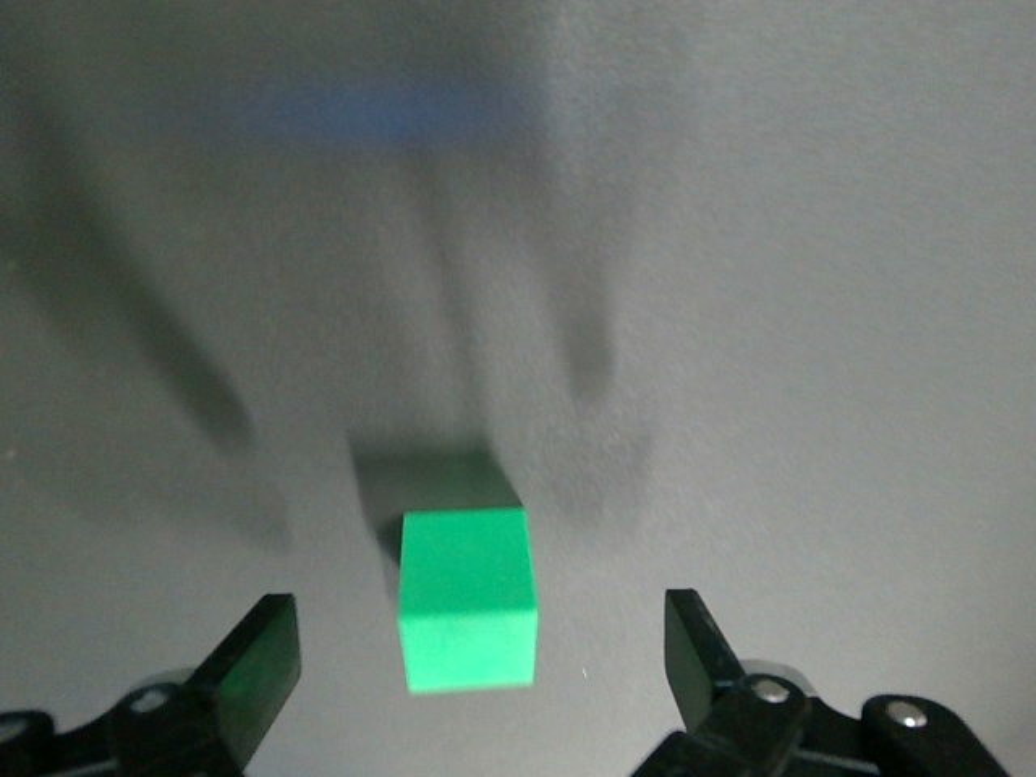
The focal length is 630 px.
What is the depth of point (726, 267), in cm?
13.9
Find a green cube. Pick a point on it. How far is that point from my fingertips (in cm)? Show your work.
Where the fingertips would meet: at (483, 632), depth ≈ 16.4 cm
Green cube: at (468, 599), depth ≈ 15.9 cm
Ahead = object depth - fingertip depth = 15.9 - 16.4 = -0.5 cm
Right of the fingertips ≈ -0.3 cm
Down from the fingertips ≈ -1.0 cm
Total distance = √(ahead² + right² + down²) = √((-0.5)² + (-0.3)² + (-1.0)²) = 1.2 cm
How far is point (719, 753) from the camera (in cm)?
8.4
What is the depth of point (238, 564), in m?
0.184
